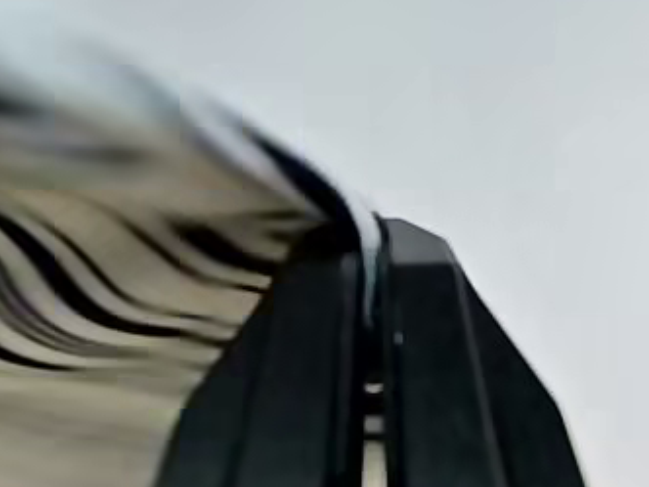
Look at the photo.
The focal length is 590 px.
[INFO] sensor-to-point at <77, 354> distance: 11.3 centimeters
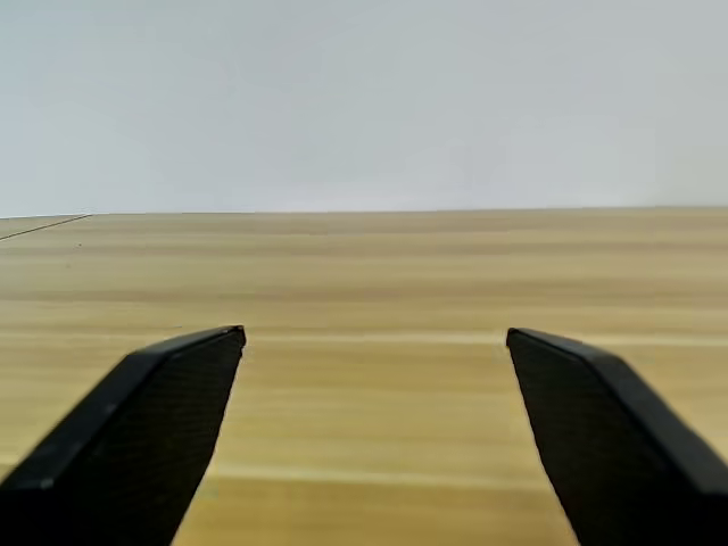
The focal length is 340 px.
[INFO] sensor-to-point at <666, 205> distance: 50.1 centimeters
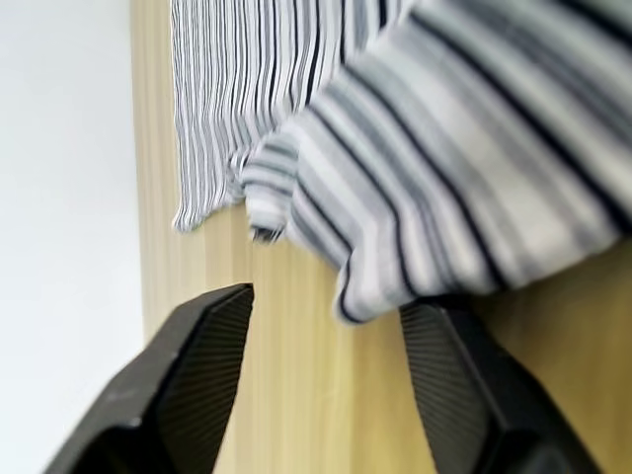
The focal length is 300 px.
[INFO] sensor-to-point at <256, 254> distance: 19.5 centimeters
